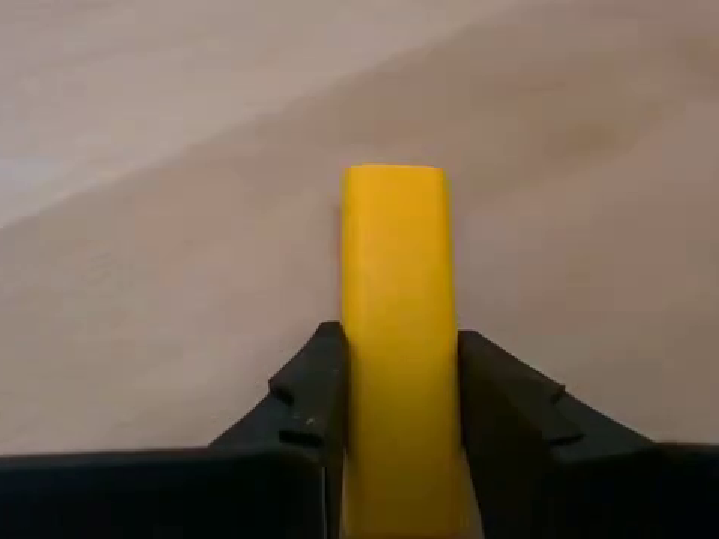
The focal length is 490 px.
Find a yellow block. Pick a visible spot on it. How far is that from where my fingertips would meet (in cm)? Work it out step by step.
Where the fingertips would meet: at (399, 359), depth ≈ 11.0 cm
Yellow block: at (396, 255), depth ≈ 10.4 cm
Forward = object depth - fingertip depth = 10.4 - 11.0 = -0.6 cm
Right of the fingertips ≈ -0.1 cm
Down from the fingertips ≈ -2.3 cm
Distance = √(forward² + right² + down²) = √((-0.6)² + (-0.1)² + (-2.3)²) = 2.4 cm
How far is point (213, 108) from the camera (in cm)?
12.6
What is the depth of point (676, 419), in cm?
11.8
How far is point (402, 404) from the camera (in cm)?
9.6
